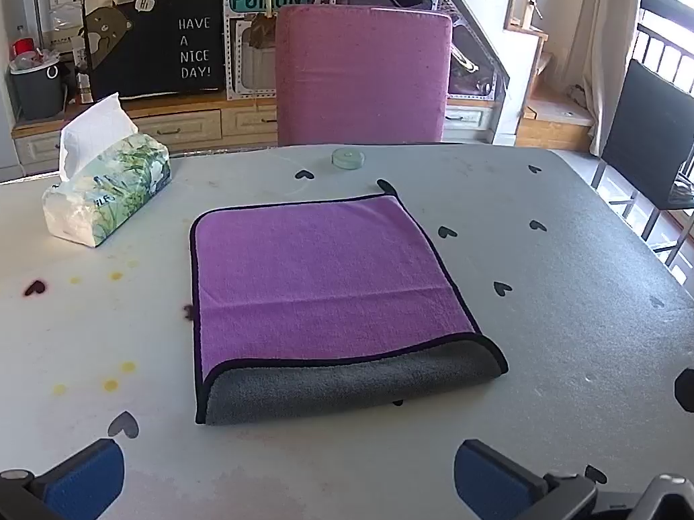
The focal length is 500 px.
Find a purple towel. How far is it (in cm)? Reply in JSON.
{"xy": [325, 305], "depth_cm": 52.5}
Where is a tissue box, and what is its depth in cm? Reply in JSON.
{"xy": [113, 187], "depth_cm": 57.3}
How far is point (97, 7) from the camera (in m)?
1.70
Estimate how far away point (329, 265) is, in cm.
56.9
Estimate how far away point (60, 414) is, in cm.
42.3
